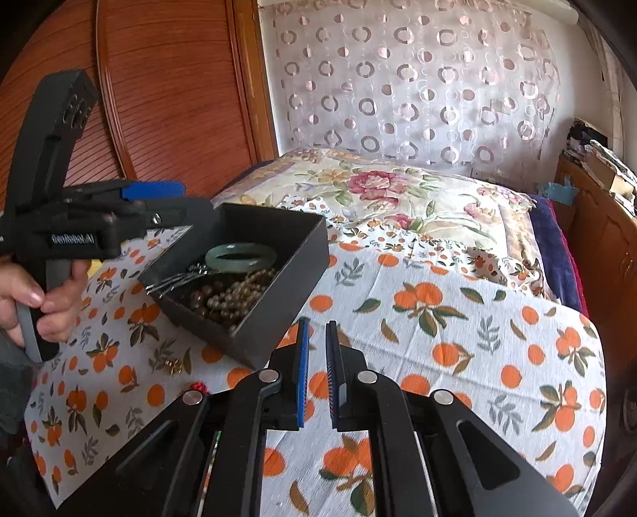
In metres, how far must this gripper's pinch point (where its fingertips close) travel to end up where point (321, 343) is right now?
0.055

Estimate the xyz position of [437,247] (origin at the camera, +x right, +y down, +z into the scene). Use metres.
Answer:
(0.348, -0.062, 0.652)

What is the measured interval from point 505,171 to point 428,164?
2.138 ft

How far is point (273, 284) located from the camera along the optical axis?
154mm

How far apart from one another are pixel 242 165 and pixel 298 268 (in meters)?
1.210

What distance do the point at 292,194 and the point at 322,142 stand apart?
130.2 centimetres

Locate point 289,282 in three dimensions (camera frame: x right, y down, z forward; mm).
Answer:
(-20, 10, 172)

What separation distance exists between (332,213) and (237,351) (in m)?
0.743

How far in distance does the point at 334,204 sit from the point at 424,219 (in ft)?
1.102

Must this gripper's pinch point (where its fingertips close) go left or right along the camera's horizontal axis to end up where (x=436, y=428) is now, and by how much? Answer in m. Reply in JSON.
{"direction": "right", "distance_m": 0.035}

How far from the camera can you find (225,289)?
8.74 inches

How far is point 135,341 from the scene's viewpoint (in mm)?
192

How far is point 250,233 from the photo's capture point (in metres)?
0.254

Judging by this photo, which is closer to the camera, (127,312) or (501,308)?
(501,308)

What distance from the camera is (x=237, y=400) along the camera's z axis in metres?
0.064

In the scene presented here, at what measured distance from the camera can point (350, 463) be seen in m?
0.113

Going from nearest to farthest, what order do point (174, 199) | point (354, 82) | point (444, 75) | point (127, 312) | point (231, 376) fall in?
point (174, 199) < point (231, 376) < point (127, 312) < point (444, 75) < point (354, 82)

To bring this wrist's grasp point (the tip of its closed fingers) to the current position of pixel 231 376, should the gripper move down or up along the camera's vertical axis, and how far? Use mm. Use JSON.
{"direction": "down", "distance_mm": 45}

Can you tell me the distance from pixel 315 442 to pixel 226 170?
1.229 m

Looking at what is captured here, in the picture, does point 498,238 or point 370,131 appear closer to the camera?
point 498,238

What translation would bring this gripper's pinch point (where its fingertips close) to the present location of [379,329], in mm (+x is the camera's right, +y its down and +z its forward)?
(47, 11, 53)

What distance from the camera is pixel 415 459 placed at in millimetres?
44

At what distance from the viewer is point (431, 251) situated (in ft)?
2.099

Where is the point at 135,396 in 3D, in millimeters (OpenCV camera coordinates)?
(-158, 112, 147)

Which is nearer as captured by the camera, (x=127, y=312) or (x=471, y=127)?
(x=127, y=312)

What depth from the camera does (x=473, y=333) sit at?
0.165 meters

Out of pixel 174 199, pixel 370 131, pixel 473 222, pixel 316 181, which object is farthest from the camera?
pixel 370 131
